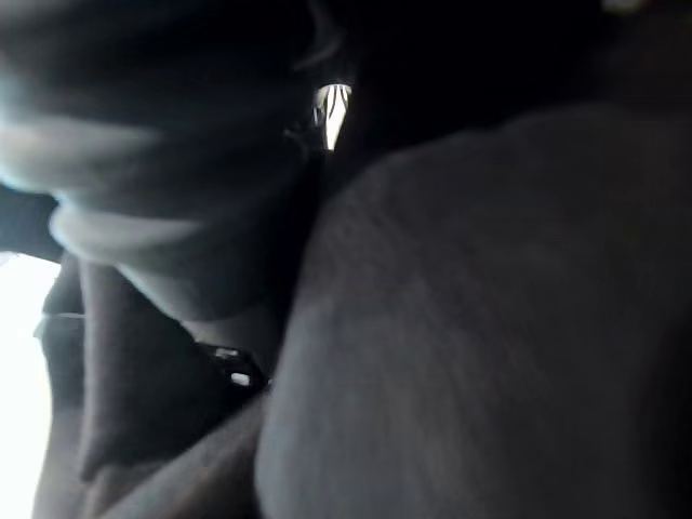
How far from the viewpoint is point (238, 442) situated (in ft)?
0.177

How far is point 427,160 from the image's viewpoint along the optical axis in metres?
0.067

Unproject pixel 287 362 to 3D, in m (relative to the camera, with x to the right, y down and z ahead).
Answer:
(-0.011, 0.019, 0.070)

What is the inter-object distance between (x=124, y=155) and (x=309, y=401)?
6.0 centimetres

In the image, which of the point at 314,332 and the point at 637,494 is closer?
the point at 637,494

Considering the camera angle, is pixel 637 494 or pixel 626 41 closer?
pixel 637 494

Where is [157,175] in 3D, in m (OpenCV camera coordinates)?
(-0.037, -0.020, 0.067)

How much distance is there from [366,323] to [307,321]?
14mm

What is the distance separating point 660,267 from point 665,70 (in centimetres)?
4.8

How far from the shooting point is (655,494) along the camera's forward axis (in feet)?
0.145

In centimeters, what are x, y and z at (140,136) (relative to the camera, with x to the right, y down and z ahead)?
(-3.8, -2.6, 6.2)

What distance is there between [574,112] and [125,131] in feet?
0.283

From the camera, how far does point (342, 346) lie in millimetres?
62

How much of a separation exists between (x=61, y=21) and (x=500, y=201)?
0.080m

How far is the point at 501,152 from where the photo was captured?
0.064 metres

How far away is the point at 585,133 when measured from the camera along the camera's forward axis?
62mm

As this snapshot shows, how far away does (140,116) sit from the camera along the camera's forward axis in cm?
6.1

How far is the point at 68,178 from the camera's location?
0.067 metres

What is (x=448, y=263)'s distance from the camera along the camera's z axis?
0.198ft
